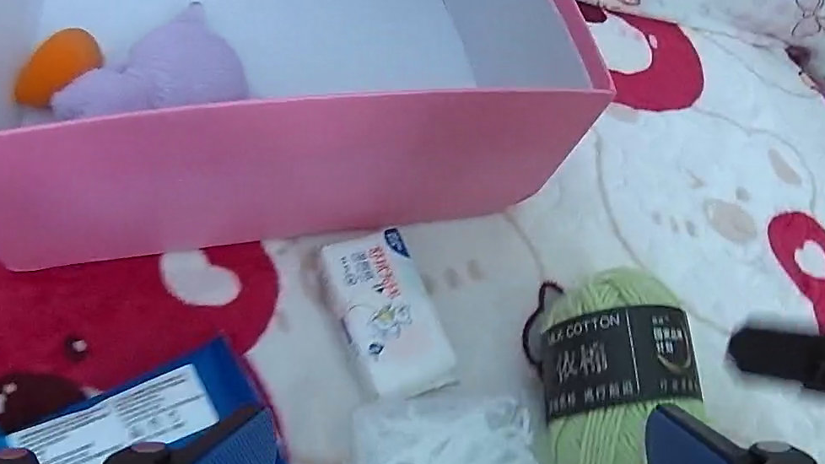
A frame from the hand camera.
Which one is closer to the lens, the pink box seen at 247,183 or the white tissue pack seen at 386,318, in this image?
The pink box
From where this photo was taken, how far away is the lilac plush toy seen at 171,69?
Approximately 28.4 cm
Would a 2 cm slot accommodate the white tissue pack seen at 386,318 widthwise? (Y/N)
N
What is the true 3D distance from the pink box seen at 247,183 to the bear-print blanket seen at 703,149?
Approximately 32.6 cm
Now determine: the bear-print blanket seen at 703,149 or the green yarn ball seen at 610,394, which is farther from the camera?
The bear-print blanket
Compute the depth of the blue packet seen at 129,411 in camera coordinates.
Approximately 23.1 cm
